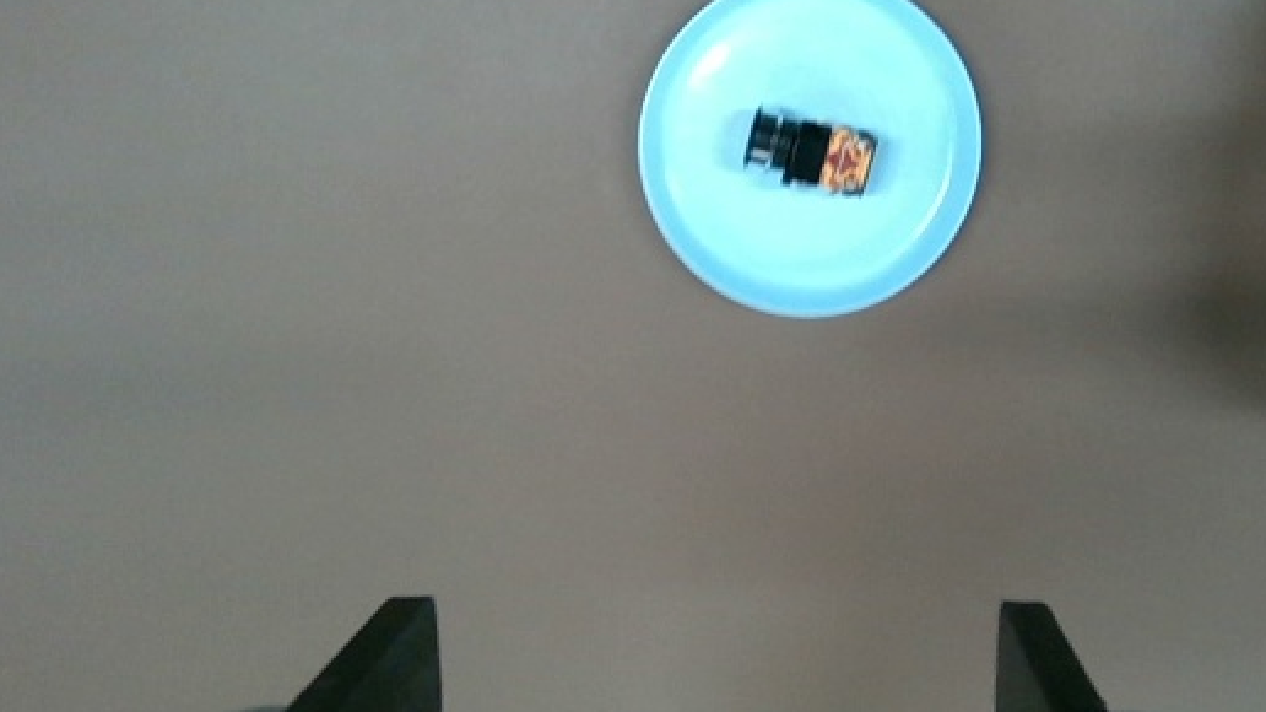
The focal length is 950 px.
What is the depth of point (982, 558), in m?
0.586
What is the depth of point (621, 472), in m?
0.582
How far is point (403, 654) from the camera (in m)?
0.136
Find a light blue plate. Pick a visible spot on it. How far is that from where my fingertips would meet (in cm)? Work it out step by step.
Where the fingertips would meet: pixel (718, 652), depth: about 16.4 cm
Light blue plate: pixel (823, 47), depth: about 51.4 cm
Ahead = object depth - fingertip depth = 51.4 - 16.4 = 35.0 cm
Right of the fingertips: about 3.5 cm
Down from the fingertips: about -19.4 cm
Distance = sqrt(ahead^2 + right^2 + down^2) = sqrt(35.0^2 + 3.5^2 + (-19.4)^2) = 40.2 cm
